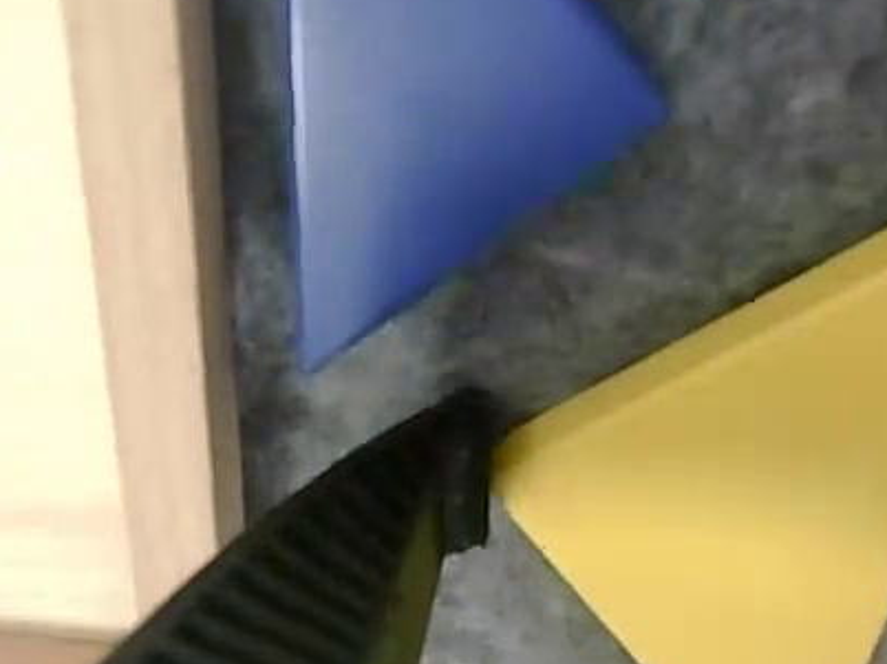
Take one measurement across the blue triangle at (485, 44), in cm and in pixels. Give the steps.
Physical size ≈ 2.9 cm
Endpoints: (292, 53), (618, 39)
Size in pixels = √((618 - 292)² + (53 - 39)²) = 326 px
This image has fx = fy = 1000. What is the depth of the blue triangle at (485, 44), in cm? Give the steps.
Distance = focal length × physical size / size in pixels = 1000 × 2.9 / 326 = 8.9 cm
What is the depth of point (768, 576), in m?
0.116
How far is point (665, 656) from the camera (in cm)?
12.2
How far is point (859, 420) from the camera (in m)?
0.105
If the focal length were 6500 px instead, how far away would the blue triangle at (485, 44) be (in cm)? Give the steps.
Distance = focal length × physical size / size in pixels = 6500 × 2.9 / 326 = 57.8 cm
